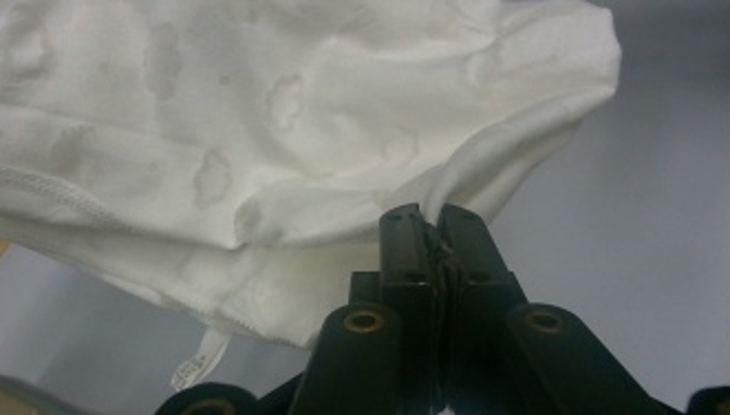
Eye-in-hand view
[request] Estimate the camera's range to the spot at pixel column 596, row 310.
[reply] approx. 25cm
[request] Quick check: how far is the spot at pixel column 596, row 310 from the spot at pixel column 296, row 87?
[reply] approx. 20cm
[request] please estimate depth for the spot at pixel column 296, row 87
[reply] approx. 16cm
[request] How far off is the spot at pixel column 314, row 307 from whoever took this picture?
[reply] approx. 15cm
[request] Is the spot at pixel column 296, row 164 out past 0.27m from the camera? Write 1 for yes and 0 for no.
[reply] 0
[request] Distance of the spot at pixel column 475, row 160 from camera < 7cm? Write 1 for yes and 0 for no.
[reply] 0
